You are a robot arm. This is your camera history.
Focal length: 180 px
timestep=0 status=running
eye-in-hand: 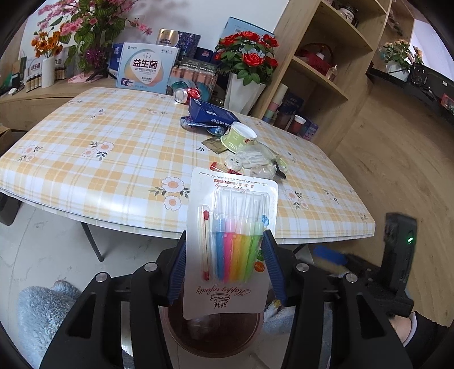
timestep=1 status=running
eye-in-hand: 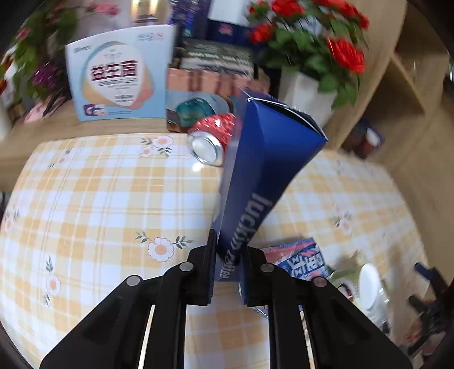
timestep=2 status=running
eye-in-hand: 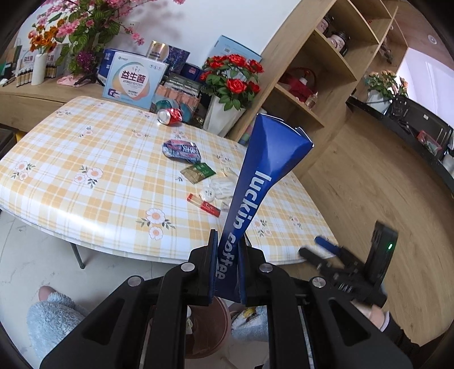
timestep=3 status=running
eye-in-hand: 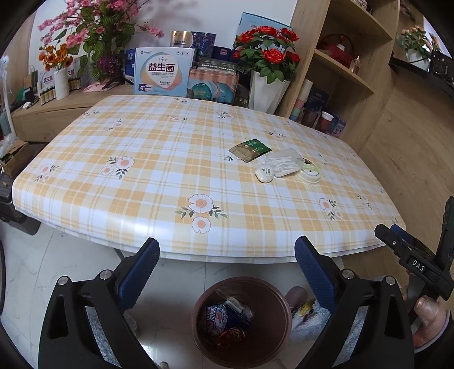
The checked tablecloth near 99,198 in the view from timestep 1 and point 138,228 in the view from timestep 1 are 7.9 cm apart.
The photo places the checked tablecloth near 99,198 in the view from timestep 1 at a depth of 19.8 cm.
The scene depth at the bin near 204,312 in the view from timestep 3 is 44.7 cm.
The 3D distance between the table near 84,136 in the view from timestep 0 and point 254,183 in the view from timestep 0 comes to 38.0 cm.
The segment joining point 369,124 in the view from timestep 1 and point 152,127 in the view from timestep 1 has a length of 84.7 cm.
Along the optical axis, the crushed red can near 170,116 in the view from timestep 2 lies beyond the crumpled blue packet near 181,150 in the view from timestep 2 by 8.3 cm.
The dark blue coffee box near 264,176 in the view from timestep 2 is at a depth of 8.4 cm.
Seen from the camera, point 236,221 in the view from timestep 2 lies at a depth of 9.6 cm.
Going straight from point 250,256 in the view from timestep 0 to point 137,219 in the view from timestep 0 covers 18.2 cm.
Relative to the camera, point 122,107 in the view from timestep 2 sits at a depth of 55.2 cm.
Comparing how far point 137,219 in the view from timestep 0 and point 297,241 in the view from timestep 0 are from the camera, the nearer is point 137,219 in the view from timestep 0.
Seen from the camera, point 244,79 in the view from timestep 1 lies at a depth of 26.6 cm.
